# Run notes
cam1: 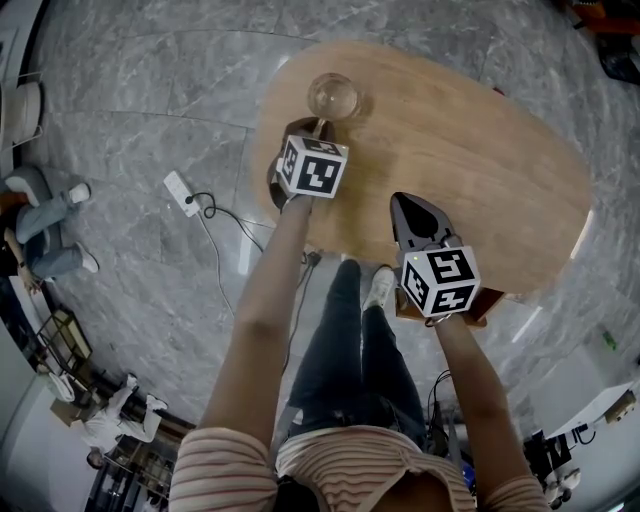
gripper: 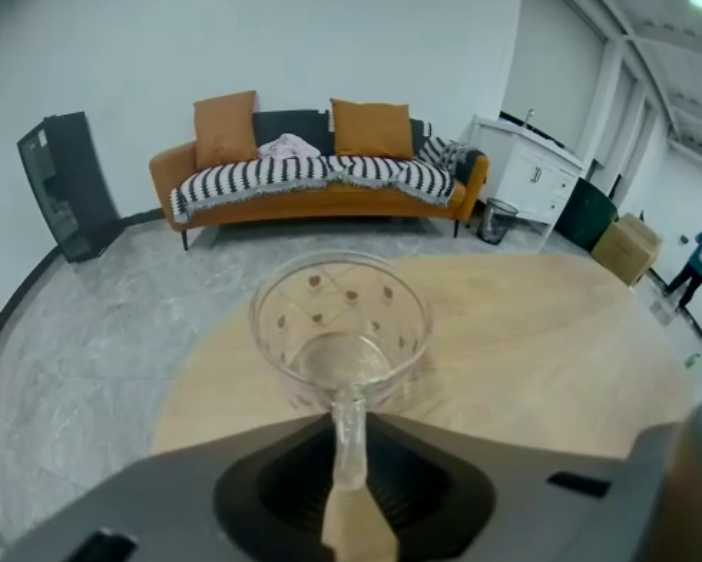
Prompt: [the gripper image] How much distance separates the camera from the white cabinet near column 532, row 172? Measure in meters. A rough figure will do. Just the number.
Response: 1.28

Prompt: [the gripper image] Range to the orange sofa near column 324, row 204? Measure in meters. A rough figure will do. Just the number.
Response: 1.03

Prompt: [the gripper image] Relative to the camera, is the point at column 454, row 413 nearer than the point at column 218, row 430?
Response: No

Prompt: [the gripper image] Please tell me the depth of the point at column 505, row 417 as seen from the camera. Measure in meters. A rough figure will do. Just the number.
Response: 0.14

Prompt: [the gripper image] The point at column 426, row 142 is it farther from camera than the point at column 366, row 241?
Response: Yes

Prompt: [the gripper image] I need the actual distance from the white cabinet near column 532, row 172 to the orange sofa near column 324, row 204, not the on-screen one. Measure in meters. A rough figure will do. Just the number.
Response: 1.56

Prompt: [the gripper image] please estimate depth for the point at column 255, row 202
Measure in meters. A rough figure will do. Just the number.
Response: 0.95

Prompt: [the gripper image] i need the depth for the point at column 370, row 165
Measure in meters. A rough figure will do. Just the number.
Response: 1.08

